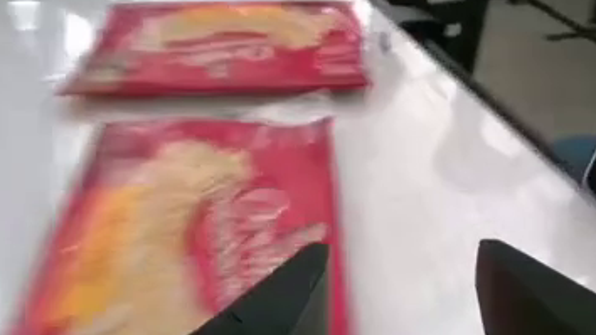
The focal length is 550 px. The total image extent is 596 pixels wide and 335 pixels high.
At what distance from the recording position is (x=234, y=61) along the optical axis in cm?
30.0

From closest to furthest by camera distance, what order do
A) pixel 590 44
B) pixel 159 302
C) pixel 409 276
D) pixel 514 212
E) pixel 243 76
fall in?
pixel 159 302, pixel 409 276, pixel 514 212, pixel 243 76, pixel 590 44

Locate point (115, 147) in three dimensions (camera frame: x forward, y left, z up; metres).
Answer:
(0.239, 0.076, 0.008)

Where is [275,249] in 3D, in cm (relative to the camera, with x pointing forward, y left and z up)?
(18.9, 0.7, -2.8)

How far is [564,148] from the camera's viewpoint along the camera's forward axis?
25.5cm

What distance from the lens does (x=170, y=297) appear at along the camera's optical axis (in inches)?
6.82

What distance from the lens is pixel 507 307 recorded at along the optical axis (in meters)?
0.08

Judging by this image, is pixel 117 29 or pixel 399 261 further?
pixel 117 29

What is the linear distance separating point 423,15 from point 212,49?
0.525 ft

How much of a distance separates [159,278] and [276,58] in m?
0.16

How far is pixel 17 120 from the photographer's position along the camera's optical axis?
285 mm

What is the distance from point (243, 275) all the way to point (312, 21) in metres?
0.20

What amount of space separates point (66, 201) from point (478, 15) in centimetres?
53.4

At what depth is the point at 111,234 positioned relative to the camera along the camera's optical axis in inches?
7.71

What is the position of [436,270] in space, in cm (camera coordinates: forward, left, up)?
(19.7, -5.1, -3.8)

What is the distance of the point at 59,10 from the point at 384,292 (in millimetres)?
324

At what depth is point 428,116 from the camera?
0.28 meters

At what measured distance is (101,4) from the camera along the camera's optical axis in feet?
1.33

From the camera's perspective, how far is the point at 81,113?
0.29 metres

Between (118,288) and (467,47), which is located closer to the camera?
(118,288)

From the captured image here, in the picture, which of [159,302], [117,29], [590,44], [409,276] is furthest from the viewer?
[590,44]

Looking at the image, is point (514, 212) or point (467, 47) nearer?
point (514, 212)

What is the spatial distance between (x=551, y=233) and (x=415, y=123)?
0.09 meters
